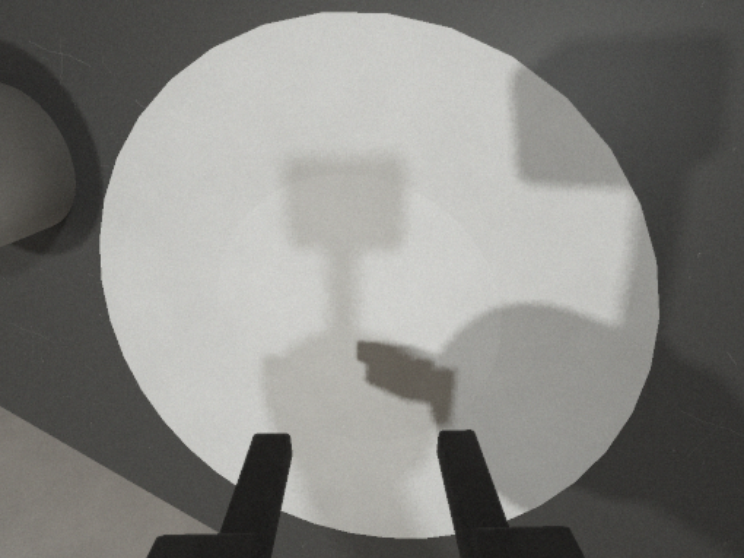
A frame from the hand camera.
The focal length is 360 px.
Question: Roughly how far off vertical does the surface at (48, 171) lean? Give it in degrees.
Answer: 10°

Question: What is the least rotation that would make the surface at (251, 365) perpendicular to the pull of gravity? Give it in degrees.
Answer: 0°

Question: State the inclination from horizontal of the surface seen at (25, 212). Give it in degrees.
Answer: 81°

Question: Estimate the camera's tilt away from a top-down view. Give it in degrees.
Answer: 23°

